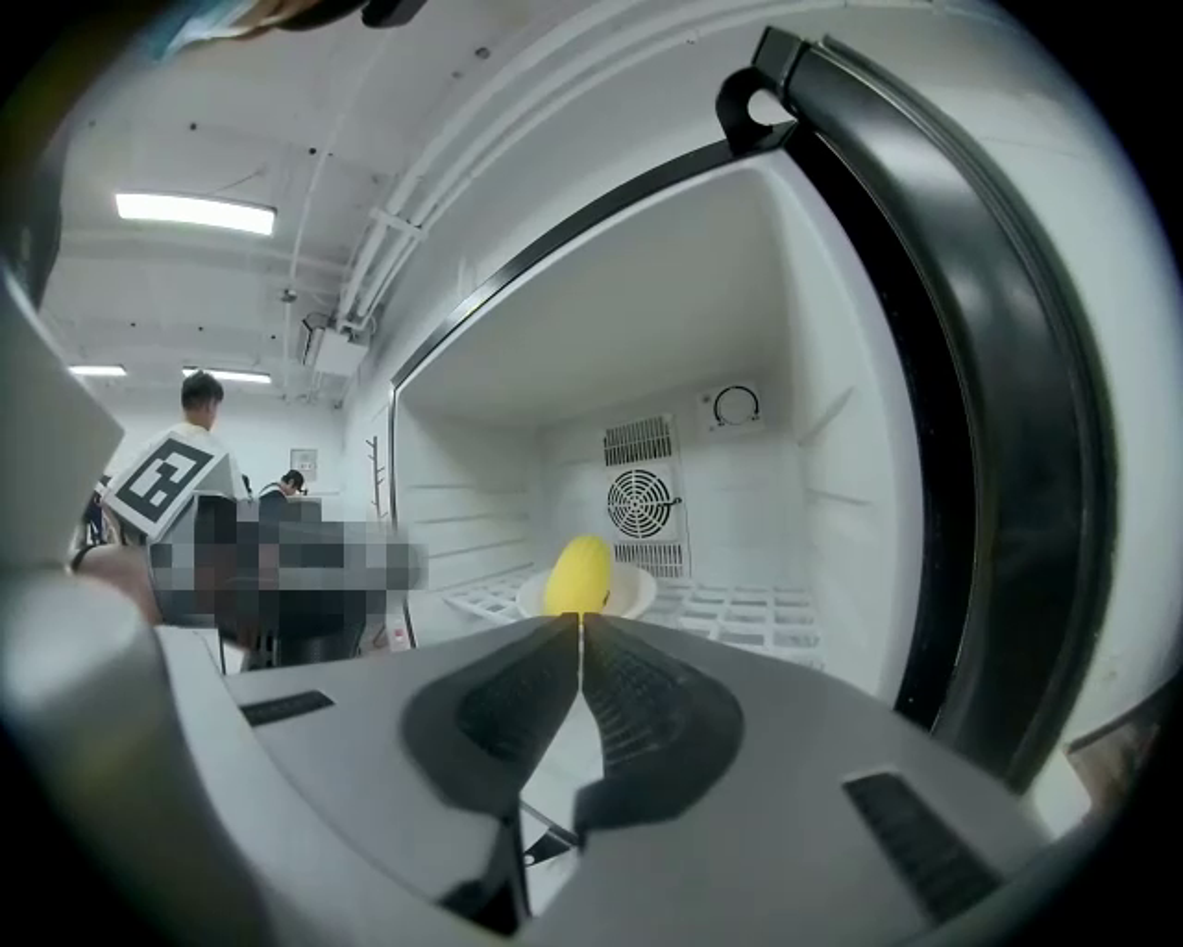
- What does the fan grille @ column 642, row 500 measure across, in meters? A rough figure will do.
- 0.08 m
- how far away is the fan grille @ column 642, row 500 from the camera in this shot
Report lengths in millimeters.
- 314 mm
